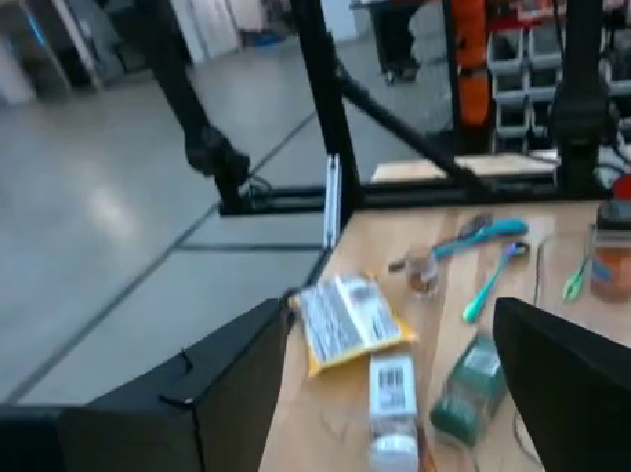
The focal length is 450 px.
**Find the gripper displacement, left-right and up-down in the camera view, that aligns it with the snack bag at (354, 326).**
left 0.2 cm, then down 20.8 cm

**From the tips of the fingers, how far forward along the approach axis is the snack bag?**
33.2 cm

